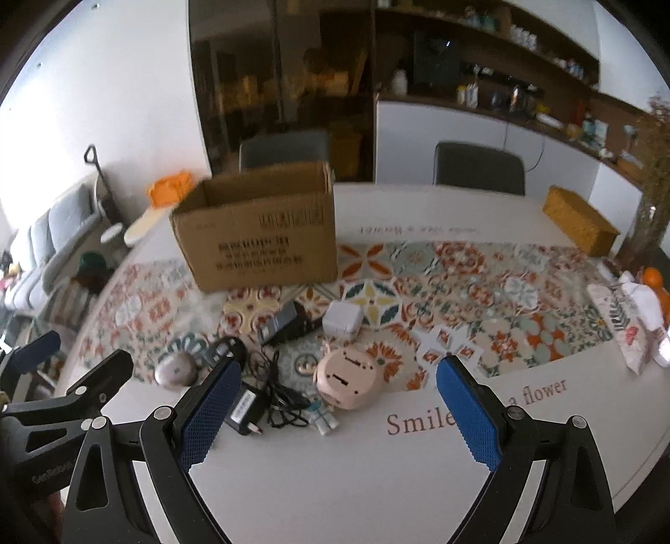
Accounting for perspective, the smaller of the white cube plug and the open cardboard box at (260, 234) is the white cube plug.
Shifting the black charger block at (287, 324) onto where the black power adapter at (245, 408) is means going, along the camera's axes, 3.6 cm to the left, 8.1 cm down and 6.3 cm back.
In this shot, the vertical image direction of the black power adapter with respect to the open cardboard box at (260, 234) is down.
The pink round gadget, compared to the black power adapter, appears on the right side in the image.
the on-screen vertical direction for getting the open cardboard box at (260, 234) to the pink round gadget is down
